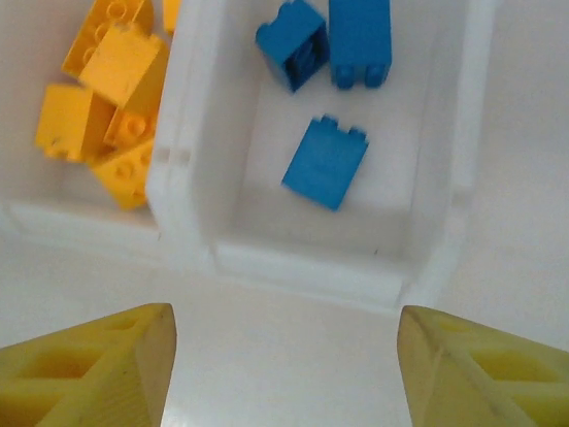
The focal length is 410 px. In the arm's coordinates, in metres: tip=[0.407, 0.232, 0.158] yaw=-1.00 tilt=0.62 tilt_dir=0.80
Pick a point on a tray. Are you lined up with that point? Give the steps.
Tray: at (304, 266)
Going straight down, the gripper lands at: (319, 279)
Offset right in the image ≈ -0.006 m
Offset up in the image ≈ 0.005 m
Image right, in the arm's axes = (cos(yaw), sin(yaw)) = (cos(-1.00), sin(-1.00)) = (0.540, -0.841)
Image up, in the arm's axes = (-sin(yaw), cos(yaw)) = (0.841, 0.540)
Move = offset right × image right + offset up × image up = -0.006 × (0.540, -0.841) + 0.005 × (0.841, 0.540) = (0.001, 0.008) m
Goal = tip + move = (0.407, 0.232) + (0.001, 0.008) = (0.408, 0.240) m
Length of the move = √(0.001² + 0.008²) = 0.008 m
Lined up (within 0.02 m)? 0.008 < 0.02, so yes
